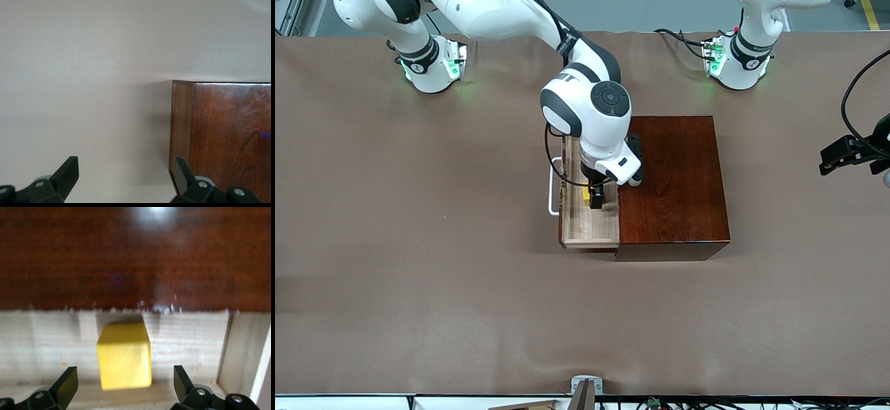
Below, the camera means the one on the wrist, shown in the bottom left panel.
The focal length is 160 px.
> pointing at the block at (124,355): required horizontal and vertical move
0.000 meters to the left, then 0.020 meters up.
